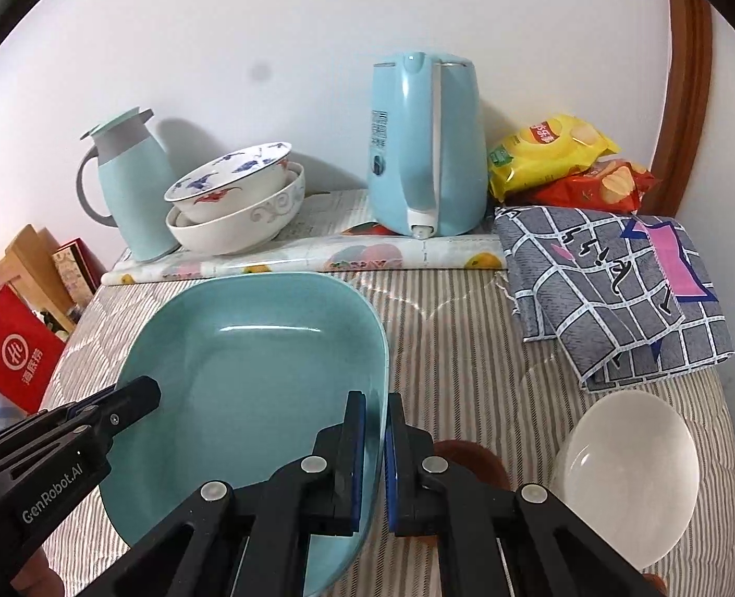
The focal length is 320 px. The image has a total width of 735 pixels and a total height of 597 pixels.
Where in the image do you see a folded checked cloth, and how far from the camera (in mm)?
[618,288], 235 mm

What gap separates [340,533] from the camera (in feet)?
0.20

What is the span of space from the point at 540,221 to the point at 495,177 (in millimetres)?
104

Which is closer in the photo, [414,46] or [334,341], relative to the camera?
[334,341]

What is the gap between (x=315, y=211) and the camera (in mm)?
446

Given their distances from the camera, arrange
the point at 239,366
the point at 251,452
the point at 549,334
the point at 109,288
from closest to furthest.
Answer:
1. the point at 251,452
2. the point at 239,366
3. the point at 549,334
4. the point at 109,288

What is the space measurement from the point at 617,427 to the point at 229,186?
0.41 metres

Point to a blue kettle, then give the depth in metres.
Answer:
(428, 147), 0.232 metres

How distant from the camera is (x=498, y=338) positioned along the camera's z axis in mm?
267

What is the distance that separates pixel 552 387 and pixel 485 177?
0.24 m

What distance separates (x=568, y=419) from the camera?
204 mm

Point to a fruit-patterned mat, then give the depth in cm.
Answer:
(316, 257), 33.6 cm

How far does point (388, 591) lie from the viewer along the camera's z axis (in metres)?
0.14

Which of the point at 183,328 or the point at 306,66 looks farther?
the point at 306,66

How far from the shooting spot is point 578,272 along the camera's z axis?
0.769 feet

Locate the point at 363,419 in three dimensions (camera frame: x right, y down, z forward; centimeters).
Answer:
(-0.1, 3.9, 9.7)

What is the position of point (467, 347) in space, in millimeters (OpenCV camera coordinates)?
(86, 42, 266)

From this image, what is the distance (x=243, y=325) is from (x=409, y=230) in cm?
22.8

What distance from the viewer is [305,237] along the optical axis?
0.40 metres

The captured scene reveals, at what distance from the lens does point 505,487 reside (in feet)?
0.53
